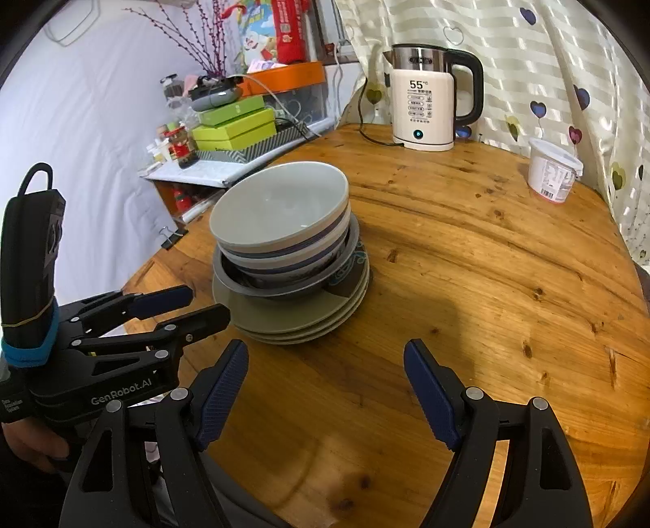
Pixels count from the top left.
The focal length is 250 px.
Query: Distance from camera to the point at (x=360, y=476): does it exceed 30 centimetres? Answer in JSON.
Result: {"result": false}
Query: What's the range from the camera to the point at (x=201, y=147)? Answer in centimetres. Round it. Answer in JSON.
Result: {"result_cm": 65}
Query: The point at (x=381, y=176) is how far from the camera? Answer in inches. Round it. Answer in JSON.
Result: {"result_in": 15}
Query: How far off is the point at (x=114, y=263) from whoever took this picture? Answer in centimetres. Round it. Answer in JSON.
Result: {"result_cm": 87}
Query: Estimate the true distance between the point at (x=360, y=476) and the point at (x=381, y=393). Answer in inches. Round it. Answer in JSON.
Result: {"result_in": 3}
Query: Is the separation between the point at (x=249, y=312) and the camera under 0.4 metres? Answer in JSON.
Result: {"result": true}
